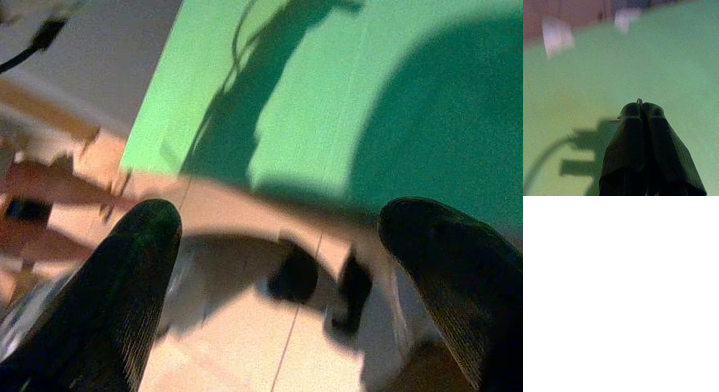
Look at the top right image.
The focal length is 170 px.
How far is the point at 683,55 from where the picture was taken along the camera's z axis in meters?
0.25

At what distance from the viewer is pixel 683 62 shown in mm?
241

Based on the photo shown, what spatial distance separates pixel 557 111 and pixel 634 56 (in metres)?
0.13

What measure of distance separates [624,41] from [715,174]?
216mm

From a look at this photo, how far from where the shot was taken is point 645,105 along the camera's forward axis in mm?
99

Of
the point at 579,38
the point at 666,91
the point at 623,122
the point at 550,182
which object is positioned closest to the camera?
the point at 623,122

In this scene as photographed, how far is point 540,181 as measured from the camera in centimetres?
16.1

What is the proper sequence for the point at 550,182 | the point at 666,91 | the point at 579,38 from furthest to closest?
the point at 579,38 → the point at 666,91 → the point at 550,182

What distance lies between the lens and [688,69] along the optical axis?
9.17 inches

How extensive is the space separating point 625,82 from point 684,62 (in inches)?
3.78

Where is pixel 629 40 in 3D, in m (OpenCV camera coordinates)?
(0.014, -0.094, 0.269)

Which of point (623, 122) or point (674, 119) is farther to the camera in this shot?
point (674, 119)

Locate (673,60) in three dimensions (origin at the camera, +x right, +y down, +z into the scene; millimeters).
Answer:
(78, -55, 243)

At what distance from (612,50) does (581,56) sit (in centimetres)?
4.6

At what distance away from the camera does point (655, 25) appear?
291 mm

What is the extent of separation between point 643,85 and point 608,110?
5.8cm

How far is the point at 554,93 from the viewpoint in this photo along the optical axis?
21.3cm

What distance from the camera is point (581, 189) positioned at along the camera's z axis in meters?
0.16

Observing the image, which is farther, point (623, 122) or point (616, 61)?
point (616, 61)

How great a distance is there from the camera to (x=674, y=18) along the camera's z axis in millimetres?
302

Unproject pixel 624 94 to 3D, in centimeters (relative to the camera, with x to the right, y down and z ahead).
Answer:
(0.4, -0.4, 21.1)

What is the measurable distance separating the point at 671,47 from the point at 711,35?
83mm

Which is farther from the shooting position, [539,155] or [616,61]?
[616,61]
